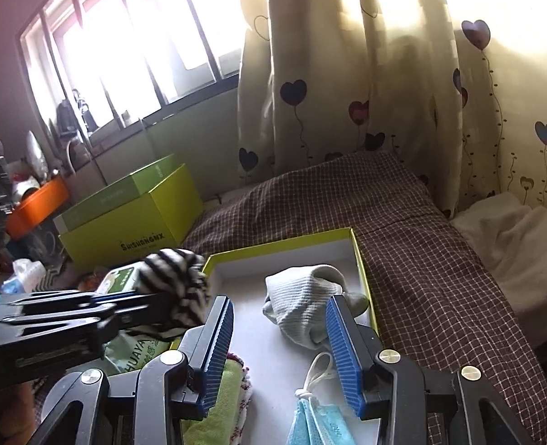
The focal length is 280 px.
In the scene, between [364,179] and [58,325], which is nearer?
[58,325]

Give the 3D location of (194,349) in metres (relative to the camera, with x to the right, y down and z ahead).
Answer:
(-0.026, 0.042, 0.083)

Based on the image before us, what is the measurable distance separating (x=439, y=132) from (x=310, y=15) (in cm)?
29.7

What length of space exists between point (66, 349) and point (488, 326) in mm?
251

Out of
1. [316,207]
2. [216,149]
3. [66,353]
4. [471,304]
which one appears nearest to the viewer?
[66,353]

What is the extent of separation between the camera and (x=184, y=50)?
1.693 ft

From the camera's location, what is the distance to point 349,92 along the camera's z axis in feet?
1.376

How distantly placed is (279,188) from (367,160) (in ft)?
0.477

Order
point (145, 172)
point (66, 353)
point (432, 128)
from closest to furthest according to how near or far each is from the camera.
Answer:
1. point (66, 353)
2. point (145, 172)
3. point (432, 128)

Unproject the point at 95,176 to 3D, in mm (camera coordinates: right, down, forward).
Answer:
(-481, -128, 636)

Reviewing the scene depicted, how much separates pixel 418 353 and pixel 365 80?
1.355ft

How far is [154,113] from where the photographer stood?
21.66 inches

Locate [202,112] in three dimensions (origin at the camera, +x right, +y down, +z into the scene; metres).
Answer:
(-0.146, -0.226, 0.533)

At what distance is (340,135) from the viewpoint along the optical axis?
482 mm

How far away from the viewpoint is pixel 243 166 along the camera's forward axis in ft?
1.804

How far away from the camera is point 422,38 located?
1.131 ft

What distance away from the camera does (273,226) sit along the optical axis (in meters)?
0.353

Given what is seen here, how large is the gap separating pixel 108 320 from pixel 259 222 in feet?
0.834

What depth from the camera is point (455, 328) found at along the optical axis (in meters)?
0.155

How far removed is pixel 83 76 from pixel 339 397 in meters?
0.842

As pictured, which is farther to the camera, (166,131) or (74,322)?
(166,131)

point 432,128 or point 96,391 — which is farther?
point 432,128

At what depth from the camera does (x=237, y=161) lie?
558mm
